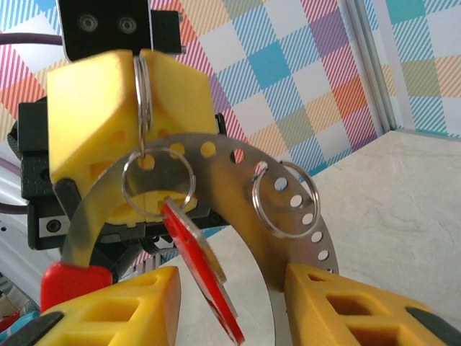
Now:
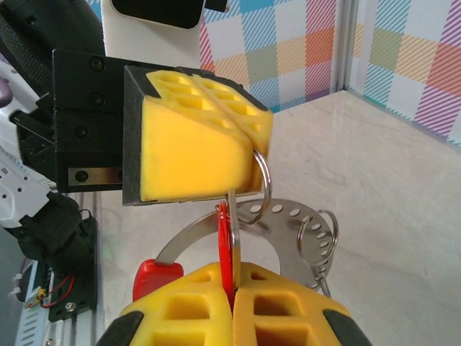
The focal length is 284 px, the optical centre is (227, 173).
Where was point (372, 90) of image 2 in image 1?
[423, 122]
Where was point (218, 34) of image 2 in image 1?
[245, 113]
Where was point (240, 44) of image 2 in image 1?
[268, 115]
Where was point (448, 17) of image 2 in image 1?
out of view
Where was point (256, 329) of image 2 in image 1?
on the gripper
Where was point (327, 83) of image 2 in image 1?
[371, 128]
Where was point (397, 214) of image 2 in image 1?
out of view
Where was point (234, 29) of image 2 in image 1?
[259, 105]
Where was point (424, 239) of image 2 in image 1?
out of view
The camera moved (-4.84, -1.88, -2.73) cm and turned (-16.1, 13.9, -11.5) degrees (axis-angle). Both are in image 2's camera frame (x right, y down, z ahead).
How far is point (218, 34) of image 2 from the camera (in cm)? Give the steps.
Match in image 1: (245, 113)
Lens distortion: small
With the camera's turn undone = (245, 113) rotated by (16.1, -13.9, 11.5) degrees = (196, 19)
Shift in x = 196 - 218 = -22 px
Pixels from centre = 196 - 227 = -31 px
Depth = (focal length * move right - pixels from centre * move ahead) / shift = (284 * (-4.84) - (-31) * (-2.73)) / (-22) = (-1374.56 - 84.63) / (-22) = -1459.19 / (-22) = 66.3 cm
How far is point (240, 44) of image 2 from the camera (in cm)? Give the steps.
Match in image 1: (268, 115)
Lens distortion: small
With the camera's turn undone = (268, 115) rotated by (16.1, -13.9, 11.5) degrees = (220, 29)
Shift in x = 220 - 240 = -20 px
Pixels from centre = 220 - 227 = -7 px
Depth = (focal length * move right - pixels from centre * move ahead) / shift = (284 * (-4.84) - (-7) * (-2.73)) / (-20) = (-1374.56 - 19.11) / (-20) = -1393.67 / (-20) = 69.7 cm
